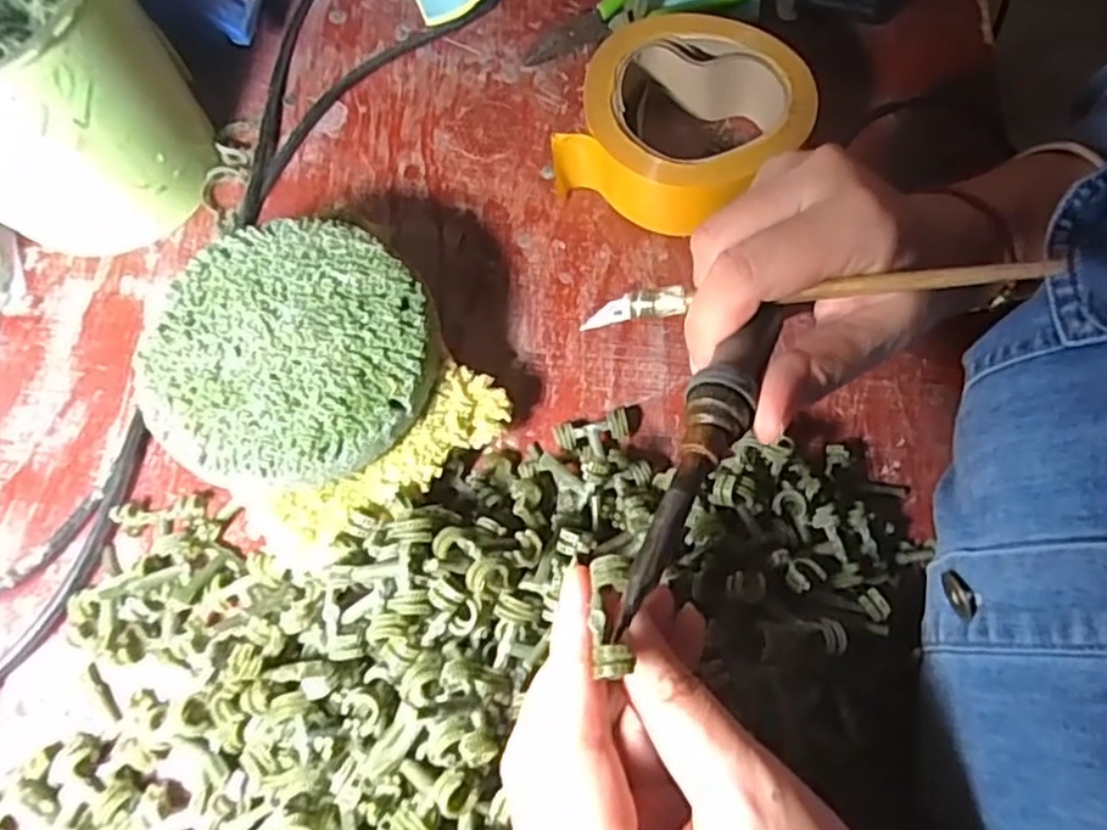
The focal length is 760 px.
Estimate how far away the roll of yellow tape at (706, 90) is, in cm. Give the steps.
Edges: (741, 21), (642, 229)
Actual size across the view ≈ 11.4 cm
Apparent size = √((741 − 642)² + (229 − 21)²) = 230 px
Distance = focal length × actual size ÷ apparent size = 760 × 11.4 ÷ 230 = 37.7 cm
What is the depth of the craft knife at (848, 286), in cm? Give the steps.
Edges: (595, 312), (1061, 261)
Actual size across the view ≈ 15.6 cm
Apparent size = √((1061 − 595)² + (312 − 261)²) = 469 px
Distance = focal length × actual size ÷ apparent size = 760 × 15.6 ÷ 469 = 25.3 cm
